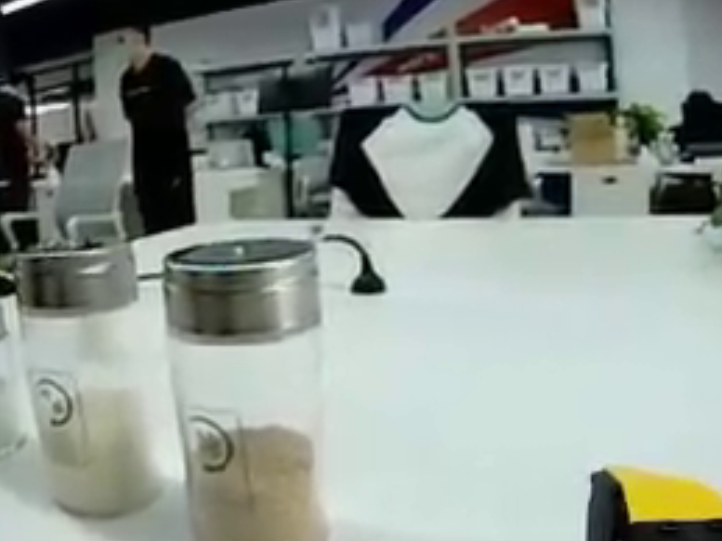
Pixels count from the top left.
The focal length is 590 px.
camera depth of point column 374, row 525 (meters):
0.24
point column 667, row 202 depth estimate (meters):
3.04
d(point column 374, row 283, point column 667, row 202) (meters):
3.02
depth to point column 374, row 283 (meters):
0.62
nearer the camera, point column 430, row 12 or point column 129, row 185:
point column 129, row 185
point column 595, row 15 camera range (meters):
4.49
viewer distance to point column 586, row 57 (meters):
4.60
